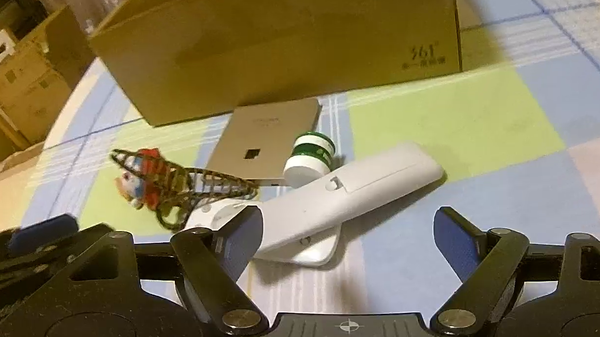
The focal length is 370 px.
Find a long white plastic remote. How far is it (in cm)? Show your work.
Position in the image: (310, 214)
Edges: (309, 183), (332, 254)
Size in the image = √((332 - 309)² + (254 - 183)²) = 75 px
True size ≈ 4.7 cm
Depth = focal length · true size / size in the image = 370 · 4.7 / 75 = 23.2 cm
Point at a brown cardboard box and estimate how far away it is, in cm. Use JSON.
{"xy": [40, 74], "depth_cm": 91.4}
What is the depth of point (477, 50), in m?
0.324
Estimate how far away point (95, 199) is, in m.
0.318
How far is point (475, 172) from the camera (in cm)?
23.5
